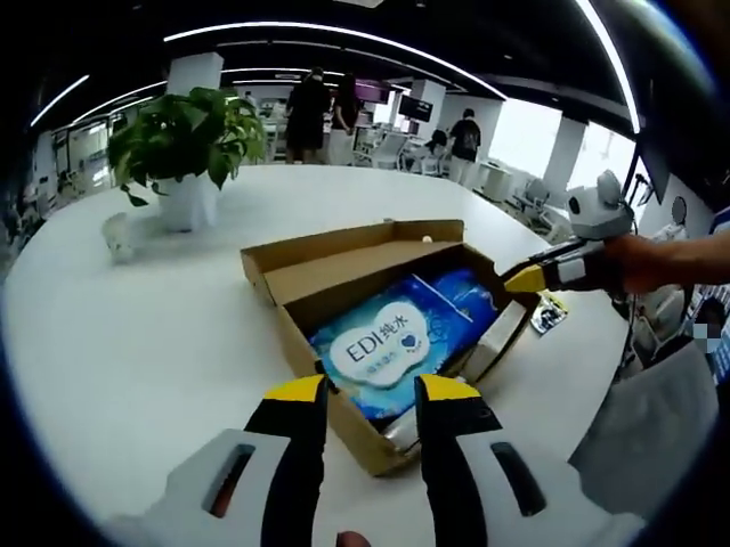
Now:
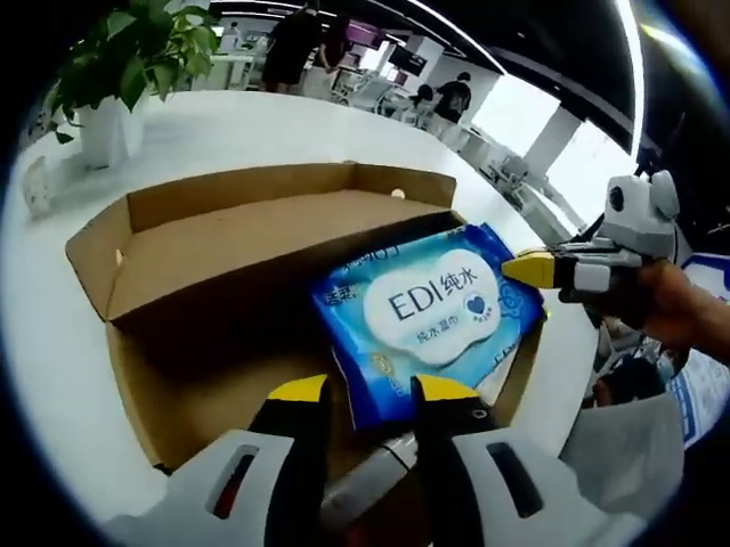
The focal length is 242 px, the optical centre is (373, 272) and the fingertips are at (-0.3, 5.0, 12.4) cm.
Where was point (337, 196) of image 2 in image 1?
[386, 246]
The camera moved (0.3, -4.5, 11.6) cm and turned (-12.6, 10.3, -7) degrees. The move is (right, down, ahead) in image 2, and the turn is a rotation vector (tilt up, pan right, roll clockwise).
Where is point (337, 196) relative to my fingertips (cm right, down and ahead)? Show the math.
Same point in image 1: (386, 246)
Lens distortion: too large to triangulate
Estimated depth ≈ 26.8 cm
Right of the camera ≈ -4.2 cm
Down from the camera ≈ -8.7 cm
From the fingertips = (right, down, depth) - fingertips = (-4.2, -8.7, 26.8) - (-0.3, 5.0, 12.4) = (-3.9, -13.7, 14.4) cm
Would the fingertips close on that exact spot? no
